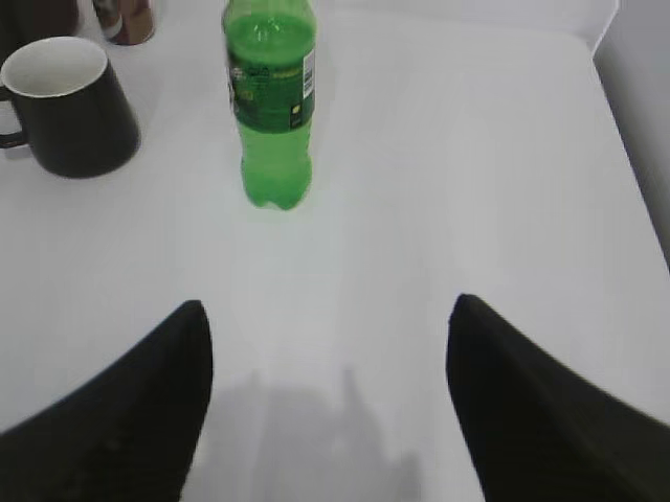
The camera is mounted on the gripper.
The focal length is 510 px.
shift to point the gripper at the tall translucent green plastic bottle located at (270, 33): 3 cm left; 5 cm up
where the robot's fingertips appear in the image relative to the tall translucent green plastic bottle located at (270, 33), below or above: below
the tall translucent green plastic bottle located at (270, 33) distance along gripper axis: 25 cm
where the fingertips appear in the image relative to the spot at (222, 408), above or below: above
